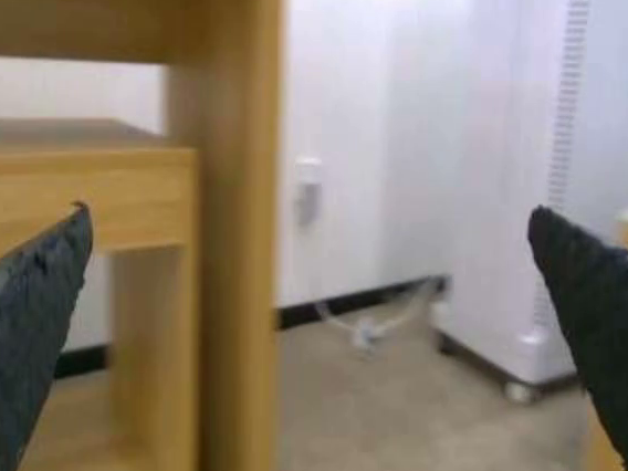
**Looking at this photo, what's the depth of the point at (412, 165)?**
~1.85 m.

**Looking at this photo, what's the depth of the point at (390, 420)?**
~1.24 m.

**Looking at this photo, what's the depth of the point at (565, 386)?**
~1.46 m.

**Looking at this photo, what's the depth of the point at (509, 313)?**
~1.35 m.

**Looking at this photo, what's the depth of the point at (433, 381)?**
~1.42 m.

